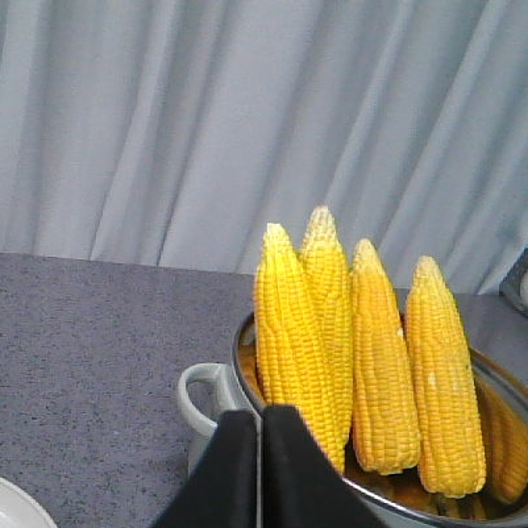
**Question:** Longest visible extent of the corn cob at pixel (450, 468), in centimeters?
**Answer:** 18.0

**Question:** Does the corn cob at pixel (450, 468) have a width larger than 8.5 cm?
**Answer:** no

